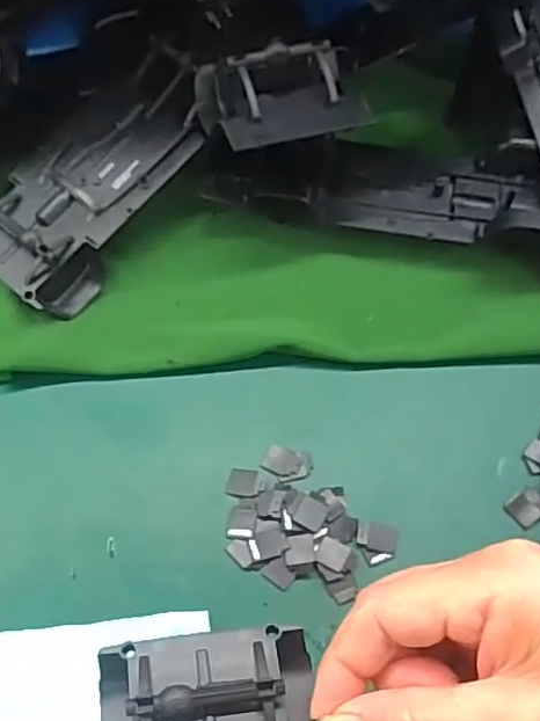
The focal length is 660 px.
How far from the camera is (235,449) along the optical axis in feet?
1.07

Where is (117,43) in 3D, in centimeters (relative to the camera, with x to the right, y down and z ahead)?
(-9.4, -18.2, 45.0)

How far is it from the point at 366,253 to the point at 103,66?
20.3cm

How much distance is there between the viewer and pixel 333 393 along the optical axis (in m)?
0.34

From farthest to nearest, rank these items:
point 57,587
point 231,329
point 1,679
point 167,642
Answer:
point 231,329 > point 57,587 > point 1,679 > point 167,642

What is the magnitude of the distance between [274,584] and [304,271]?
0.18 meters

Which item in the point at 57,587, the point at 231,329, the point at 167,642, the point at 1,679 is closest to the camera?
the point at 167,642

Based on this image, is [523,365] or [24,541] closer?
[24,541]

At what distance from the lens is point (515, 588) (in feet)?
0.56

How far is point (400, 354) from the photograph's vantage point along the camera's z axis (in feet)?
1.19

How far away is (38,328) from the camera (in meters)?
0.35

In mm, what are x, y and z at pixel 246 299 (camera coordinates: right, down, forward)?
(-14, -28, 379)

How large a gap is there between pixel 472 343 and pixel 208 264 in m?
0.15

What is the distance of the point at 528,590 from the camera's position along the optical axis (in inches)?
6.68

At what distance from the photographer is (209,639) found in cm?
21.7

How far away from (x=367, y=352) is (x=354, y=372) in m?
0.01

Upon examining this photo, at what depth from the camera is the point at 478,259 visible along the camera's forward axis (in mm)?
392

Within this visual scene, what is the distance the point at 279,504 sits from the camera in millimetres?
308

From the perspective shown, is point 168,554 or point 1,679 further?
point 168,554

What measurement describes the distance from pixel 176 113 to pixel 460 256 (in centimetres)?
17.1

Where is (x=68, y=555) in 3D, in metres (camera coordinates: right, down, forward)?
(-0.095, 0.093, 0.296)

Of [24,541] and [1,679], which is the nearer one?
[1,679]

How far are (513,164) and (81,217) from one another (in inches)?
9.48
